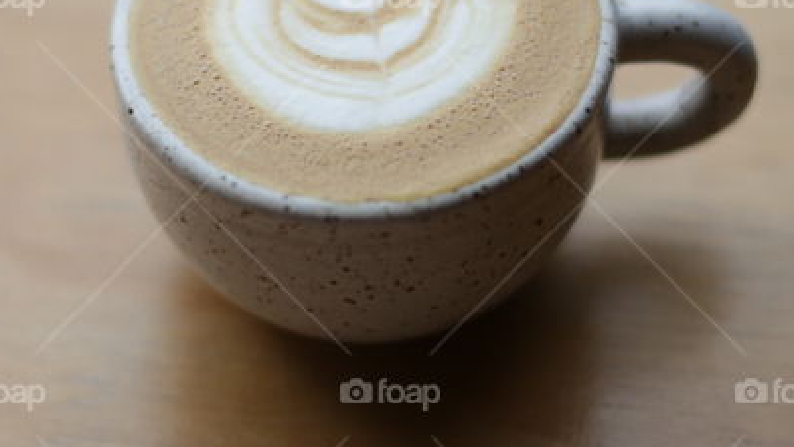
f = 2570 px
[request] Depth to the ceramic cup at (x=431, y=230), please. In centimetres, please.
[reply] Estimated at 47.1 centimetres.
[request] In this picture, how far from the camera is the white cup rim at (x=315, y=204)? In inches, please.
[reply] Estimated at 18.4 inches.
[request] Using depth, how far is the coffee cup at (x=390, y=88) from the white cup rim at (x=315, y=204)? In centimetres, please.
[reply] I get 3.3 centimetres.
